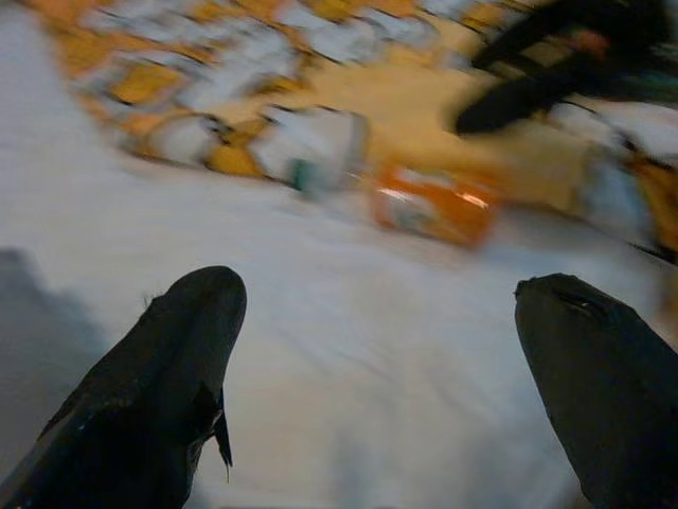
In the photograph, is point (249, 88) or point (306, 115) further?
point (249, 88)

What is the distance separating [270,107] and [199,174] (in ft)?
0.314

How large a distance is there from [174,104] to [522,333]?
492mm

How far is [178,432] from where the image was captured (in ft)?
0.227

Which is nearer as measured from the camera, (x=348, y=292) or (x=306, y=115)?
(x=348, y=292)

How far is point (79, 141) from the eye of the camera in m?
0.489

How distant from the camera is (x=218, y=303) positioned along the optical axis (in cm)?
8.5

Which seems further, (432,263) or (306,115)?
(306,115)

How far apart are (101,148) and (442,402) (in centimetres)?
43.9

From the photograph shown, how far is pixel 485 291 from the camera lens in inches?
12.66

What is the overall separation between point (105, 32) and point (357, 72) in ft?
1.389

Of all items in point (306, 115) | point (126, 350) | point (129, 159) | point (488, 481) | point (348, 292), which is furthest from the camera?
point (129, 159)

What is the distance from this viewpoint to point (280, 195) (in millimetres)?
396

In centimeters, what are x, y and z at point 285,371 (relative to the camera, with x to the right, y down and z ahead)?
(-4.0, 7.8, 29.4)

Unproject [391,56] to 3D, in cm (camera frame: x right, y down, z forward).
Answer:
(5.5, -23.2, 50.5)

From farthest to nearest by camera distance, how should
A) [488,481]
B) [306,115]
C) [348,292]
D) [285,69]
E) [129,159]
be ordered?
[285,69]
[129,159]
[306,115]
[348,292]
[488,481]

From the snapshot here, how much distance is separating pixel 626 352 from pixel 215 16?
2.370 feet

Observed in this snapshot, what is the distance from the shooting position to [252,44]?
1.873 feet

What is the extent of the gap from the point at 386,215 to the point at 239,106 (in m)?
0.194

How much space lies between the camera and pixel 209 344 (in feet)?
0.261

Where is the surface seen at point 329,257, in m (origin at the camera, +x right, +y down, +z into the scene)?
(-0.011, 0.001, 0.350)

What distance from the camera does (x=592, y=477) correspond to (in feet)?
0.230

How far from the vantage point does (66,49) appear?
623mm
